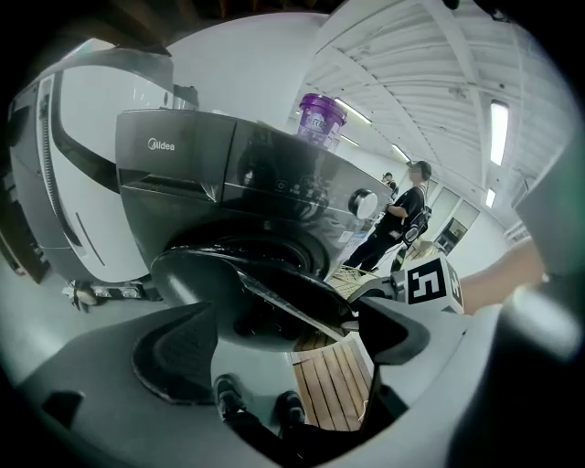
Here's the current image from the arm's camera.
In this image, the depth of the spot at pixel column 414, row 247 is roughly 120.3 inches.
From the lens, the spot at pixel column 366, row 219 is about 13.0 inches away.
The distance from the camera to the spot at pixel column 374, row 129 is 125.3 inches.
